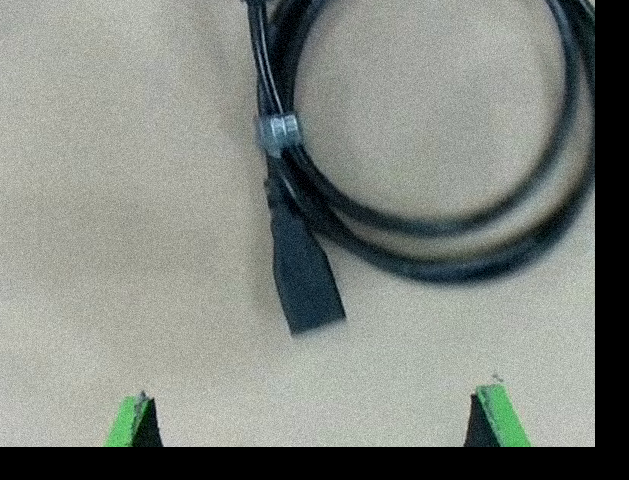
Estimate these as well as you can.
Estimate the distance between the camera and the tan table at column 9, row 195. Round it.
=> 21 cm
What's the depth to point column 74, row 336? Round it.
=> 22 cm
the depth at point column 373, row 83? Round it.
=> 21 cm
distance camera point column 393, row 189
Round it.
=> 22 cm
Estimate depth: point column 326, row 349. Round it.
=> 23 cm
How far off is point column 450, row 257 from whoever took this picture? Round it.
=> 22 cm
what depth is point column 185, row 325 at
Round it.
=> 22 cm
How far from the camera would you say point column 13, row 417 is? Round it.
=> 22 cm
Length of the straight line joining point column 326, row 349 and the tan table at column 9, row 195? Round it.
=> 15 cm
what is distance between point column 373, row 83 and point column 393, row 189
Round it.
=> 4 cm
